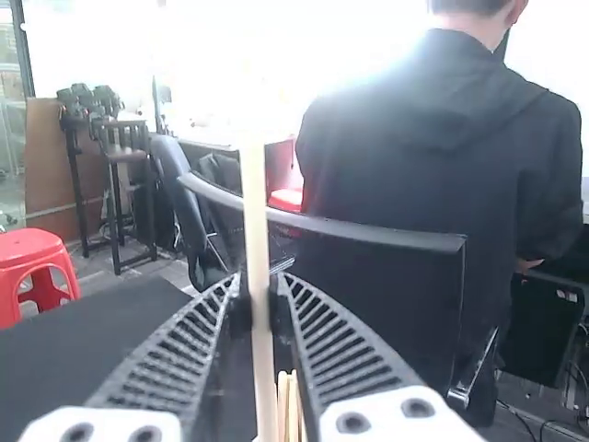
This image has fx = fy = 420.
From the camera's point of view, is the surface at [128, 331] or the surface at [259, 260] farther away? surface at [128, 331]
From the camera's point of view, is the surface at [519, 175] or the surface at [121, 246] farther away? surface at [121, 246]
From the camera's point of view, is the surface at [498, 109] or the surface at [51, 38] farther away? surface at [51, 38]
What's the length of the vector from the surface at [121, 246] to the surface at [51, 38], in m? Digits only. 1.317
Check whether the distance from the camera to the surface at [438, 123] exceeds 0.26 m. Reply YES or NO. YES
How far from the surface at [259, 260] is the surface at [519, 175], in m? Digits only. 0.459
